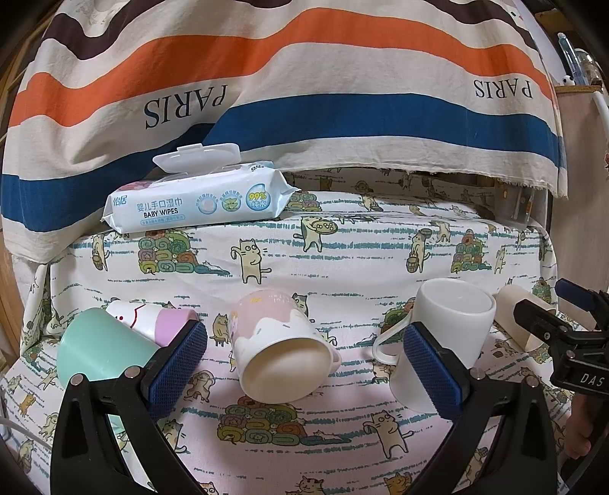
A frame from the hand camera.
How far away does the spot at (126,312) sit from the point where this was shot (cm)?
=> Estimated at 19.3cm.
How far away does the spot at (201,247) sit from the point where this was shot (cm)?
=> Estimated at 23.2cm.
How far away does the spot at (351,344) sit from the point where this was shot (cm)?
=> Estimated at 27.3cm.
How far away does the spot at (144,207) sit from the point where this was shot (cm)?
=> Estimated at 19.4cm.
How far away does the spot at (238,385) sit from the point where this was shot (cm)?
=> Estimated at 20.4cm.
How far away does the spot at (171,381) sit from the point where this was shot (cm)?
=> Estimated at 7.2cm.
